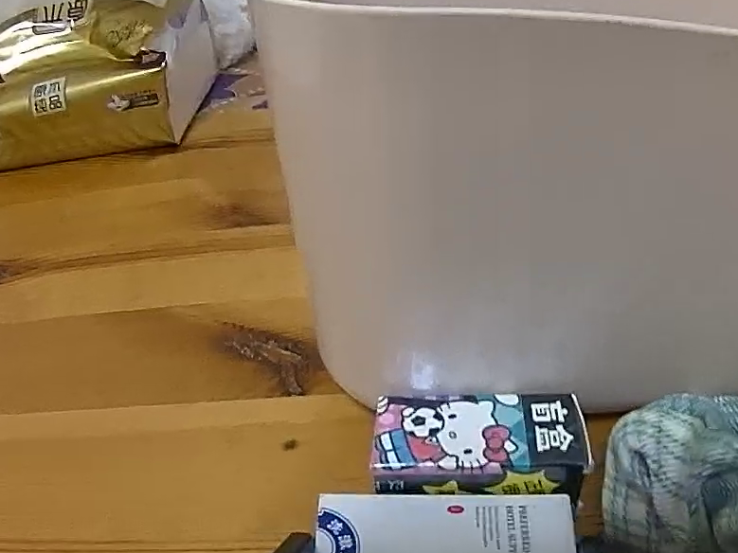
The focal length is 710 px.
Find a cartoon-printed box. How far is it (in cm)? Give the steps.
Position in the image: (476, 441)
Edges: (373, 439), (588, 448)
Size in the image = sqrt((588 - 373)^2 + (448 - 439)^2) = 215 px
Real size ≈ 5.1 cm
Depth = focal length * real size / size in the image = 710 * 5.1 / 215 = 16.8 cm
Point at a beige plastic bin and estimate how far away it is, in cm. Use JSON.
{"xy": [618, 159], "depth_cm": 12.7}
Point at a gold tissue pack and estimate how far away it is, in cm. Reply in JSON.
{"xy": [86, 61], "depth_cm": 29.9}
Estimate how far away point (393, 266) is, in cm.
14.8
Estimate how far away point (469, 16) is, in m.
0.105
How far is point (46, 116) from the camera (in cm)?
30.2
